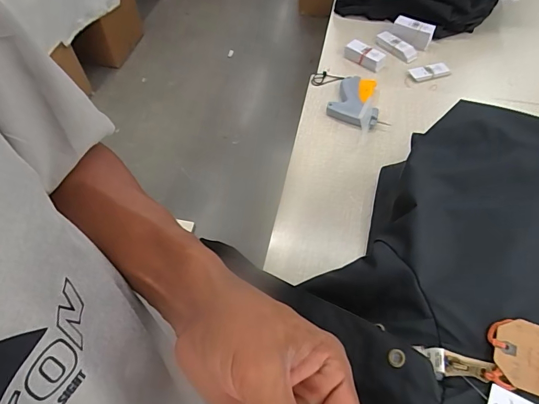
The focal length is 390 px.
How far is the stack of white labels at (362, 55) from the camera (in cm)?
82.4
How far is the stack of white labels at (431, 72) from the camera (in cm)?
80.2
